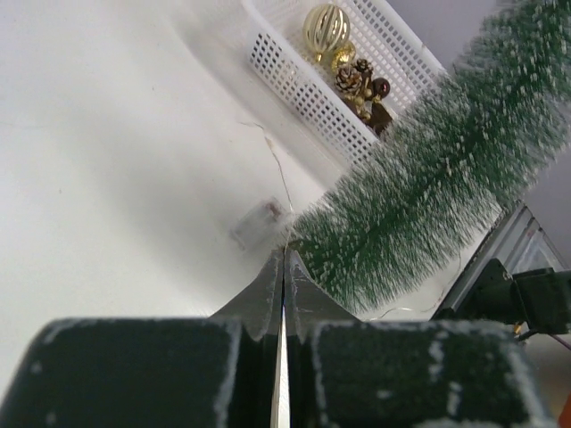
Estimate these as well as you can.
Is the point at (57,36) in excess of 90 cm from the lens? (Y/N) N
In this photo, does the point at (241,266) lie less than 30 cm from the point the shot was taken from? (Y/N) N
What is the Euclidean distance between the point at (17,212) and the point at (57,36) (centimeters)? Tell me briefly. Taking depth into account, the point at (17,212) and the point at (57,36) are 21.9 cm apart.
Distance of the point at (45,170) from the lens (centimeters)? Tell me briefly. Looking through the camera, the point at (45,170) is about 34.8 cm away.
